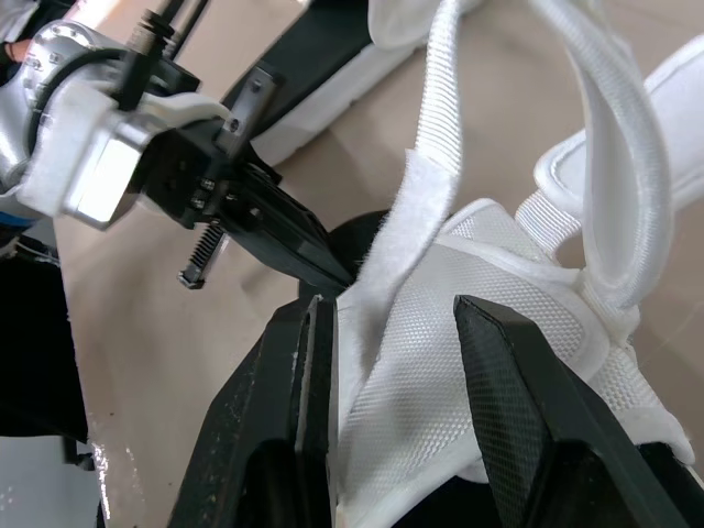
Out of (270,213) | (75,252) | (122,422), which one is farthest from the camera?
(75,252)

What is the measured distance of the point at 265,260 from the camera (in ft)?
0.657

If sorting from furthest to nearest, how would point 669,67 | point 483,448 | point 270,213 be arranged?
point 270,213 → point 669,67 → point 483,448

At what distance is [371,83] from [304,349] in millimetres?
233

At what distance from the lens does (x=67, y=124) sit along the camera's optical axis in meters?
0.134

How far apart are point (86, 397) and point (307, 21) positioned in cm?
28.9

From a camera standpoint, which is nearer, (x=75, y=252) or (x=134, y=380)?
(x=134, y=380)

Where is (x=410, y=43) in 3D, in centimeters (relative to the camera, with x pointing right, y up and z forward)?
(3.5, 13.4, 25.8)

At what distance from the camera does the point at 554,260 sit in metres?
0.136

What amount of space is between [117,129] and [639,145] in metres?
0.143

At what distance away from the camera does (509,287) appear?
0.117m

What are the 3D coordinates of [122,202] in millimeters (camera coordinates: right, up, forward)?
(-82, 23, 153)

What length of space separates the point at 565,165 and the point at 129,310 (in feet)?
0.920

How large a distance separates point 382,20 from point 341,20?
0.122 feet

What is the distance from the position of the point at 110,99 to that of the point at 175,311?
16.2 centimetres

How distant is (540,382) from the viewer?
64 mm

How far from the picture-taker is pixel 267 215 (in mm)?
199

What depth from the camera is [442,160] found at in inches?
2.92

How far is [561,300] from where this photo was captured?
0.108 metres

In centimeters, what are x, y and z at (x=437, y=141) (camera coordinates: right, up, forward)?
(1.4, 2.1, 7.4)

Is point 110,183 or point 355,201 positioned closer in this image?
point 110,183

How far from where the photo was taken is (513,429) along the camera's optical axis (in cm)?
6.7
